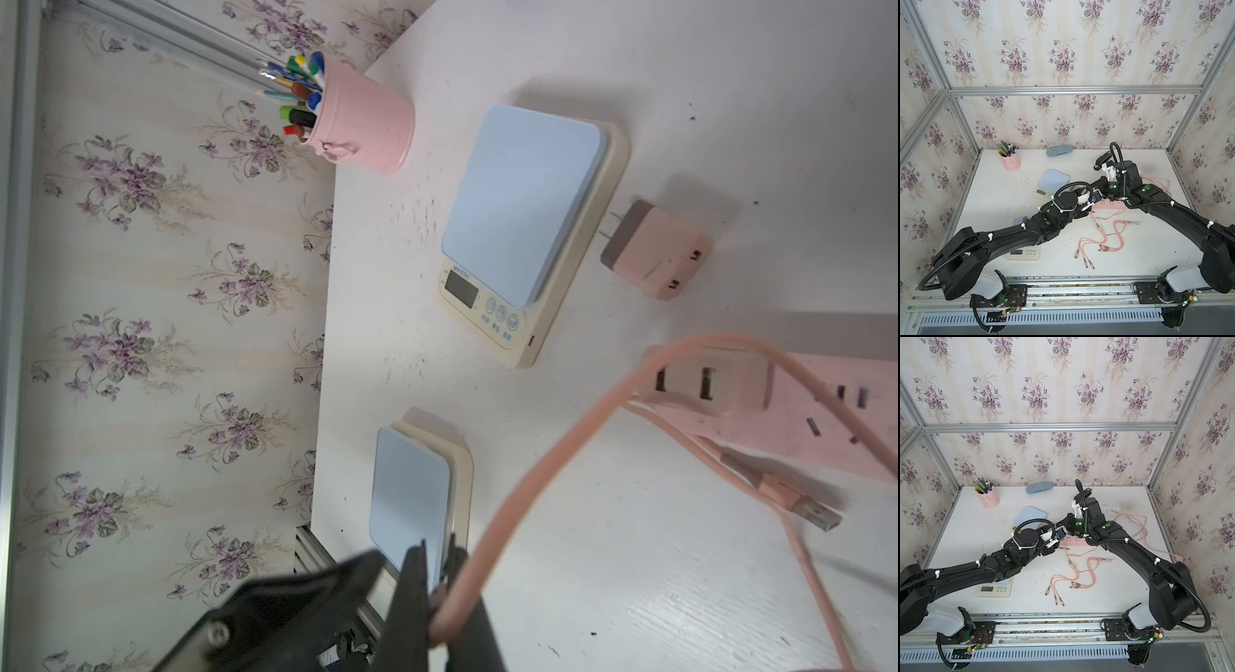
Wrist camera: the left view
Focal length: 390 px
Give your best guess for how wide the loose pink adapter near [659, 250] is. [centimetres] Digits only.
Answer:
5
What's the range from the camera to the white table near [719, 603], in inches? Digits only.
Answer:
8
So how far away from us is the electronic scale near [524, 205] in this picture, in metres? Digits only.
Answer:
0.30
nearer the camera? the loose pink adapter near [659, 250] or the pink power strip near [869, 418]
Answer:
pink power strip
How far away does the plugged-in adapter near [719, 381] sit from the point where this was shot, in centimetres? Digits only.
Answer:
16
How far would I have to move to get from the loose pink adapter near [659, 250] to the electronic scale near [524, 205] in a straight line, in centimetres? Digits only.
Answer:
11
